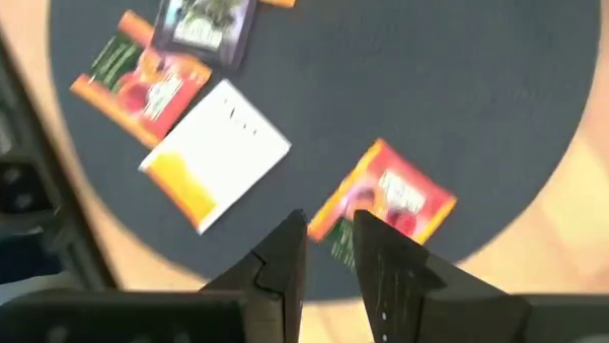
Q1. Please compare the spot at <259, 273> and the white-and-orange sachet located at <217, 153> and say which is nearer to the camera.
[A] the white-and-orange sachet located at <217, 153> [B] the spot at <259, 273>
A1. B

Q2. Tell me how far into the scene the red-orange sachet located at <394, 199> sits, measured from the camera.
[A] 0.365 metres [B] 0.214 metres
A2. B

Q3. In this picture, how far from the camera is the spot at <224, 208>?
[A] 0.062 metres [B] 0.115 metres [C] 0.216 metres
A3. C

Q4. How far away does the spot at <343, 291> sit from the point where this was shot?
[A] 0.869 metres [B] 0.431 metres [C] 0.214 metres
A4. C

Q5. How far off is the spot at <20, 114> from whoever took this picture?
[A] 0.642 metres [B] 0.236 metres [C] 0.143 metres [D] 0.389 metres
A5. B

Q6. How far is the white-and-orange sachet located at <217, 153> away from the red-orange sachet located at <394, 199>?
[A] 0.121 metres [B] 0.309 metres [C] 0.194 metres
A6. A

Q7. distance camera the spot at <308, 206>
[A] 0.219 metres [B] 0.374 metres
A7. A

